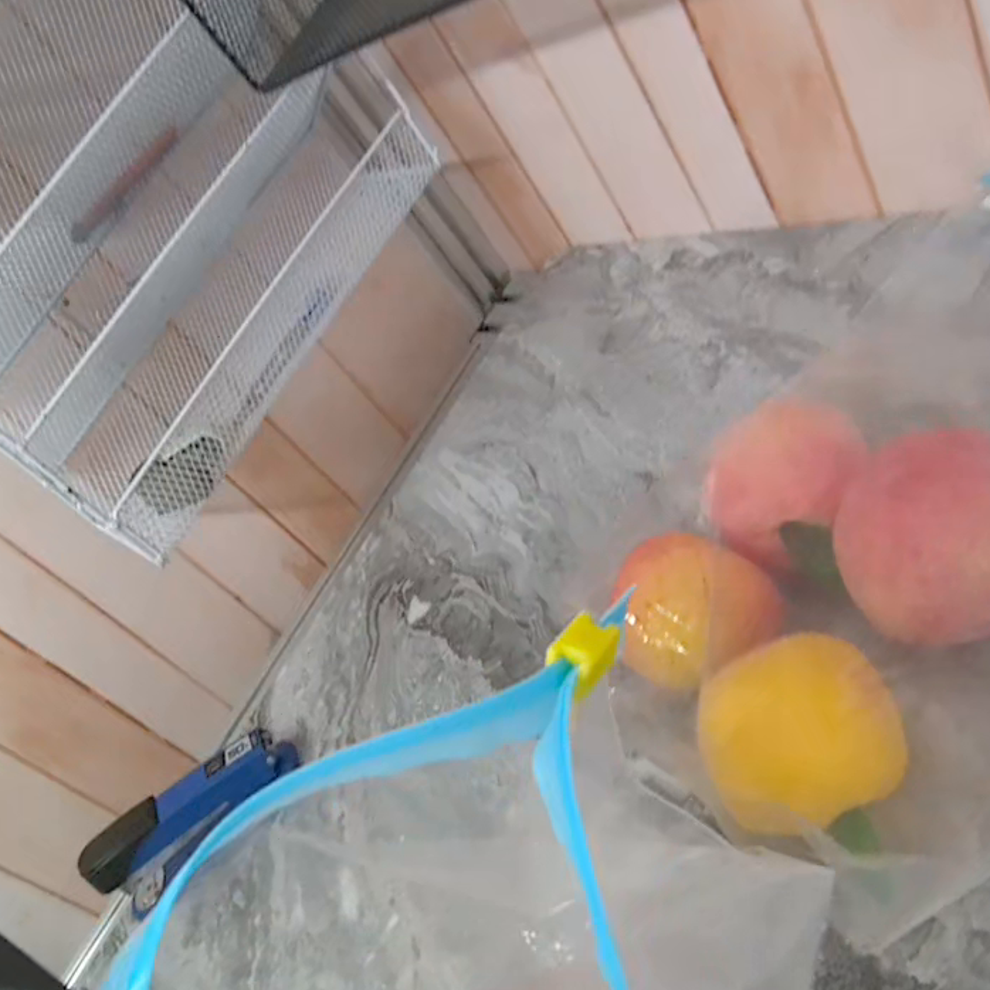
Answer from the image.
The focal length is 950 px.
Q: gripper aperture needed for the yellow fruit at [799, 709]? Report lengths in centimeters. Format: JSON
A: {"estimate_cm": 7.0}
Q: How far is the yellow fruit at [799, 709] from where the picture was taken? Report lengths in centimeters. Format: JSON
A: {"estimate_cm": 34.6}
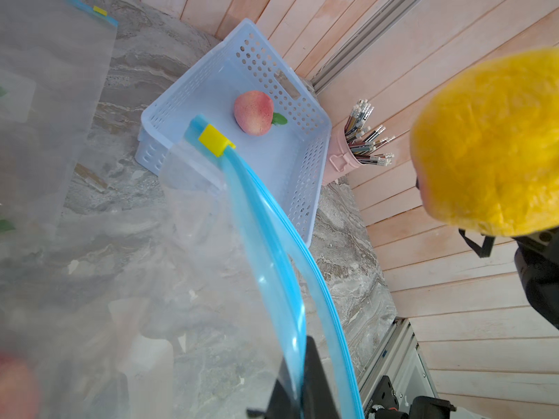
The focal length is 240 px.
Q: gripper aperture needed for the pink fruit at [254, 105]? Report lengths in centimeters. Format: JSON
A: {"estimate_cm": 7.0}
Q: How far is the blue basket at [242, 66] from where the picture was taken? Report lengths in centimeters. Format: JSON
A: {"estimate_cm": 46.1}
